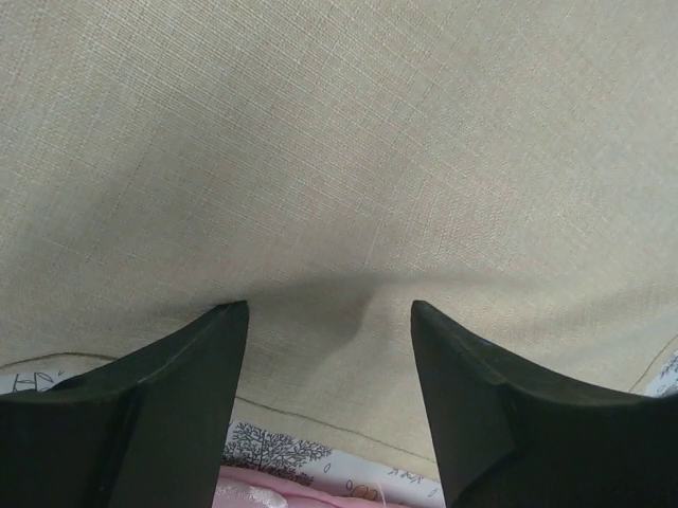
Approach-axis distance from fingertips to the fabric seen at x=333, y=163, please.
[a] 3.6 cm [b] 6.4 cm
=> [a] 3.6 cm
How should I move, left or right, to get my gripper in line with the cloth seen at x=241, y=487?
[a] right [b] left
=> [b] left
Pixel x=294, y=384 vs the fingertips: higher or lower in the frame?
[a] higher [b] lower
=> [b] lower
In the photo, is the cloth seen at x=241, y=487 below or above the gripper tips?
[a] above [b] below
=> [b] below
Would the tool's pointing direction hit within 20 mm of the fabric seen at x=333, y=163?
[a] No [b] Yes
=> [a] No
